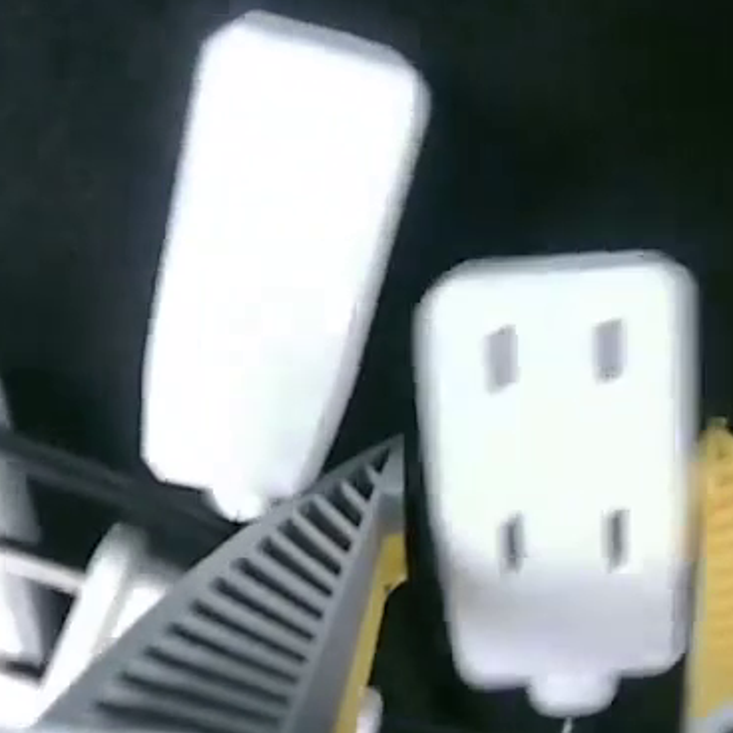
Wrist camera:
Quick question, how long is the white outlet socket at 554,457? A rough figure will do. 6 centimetres
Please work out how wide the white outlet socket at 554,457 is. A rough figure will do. 3 centimetres
